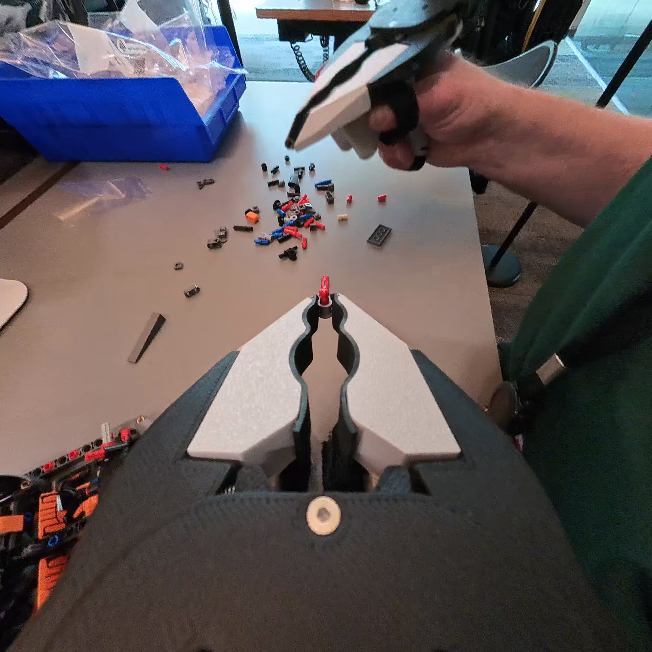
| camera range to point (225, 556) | 44 millimetres |
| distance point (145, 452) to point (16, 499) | 198 millimetres |
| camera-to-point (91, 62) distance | 330 millimetres |
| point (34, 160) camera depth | 434 millimetres |
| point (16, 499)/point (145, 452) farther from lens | point (16, 499) |
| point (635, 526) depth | 119 millimetres |
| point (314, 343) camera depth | 245 millimetres |
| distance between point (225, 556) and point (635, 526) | 175 millimetres |
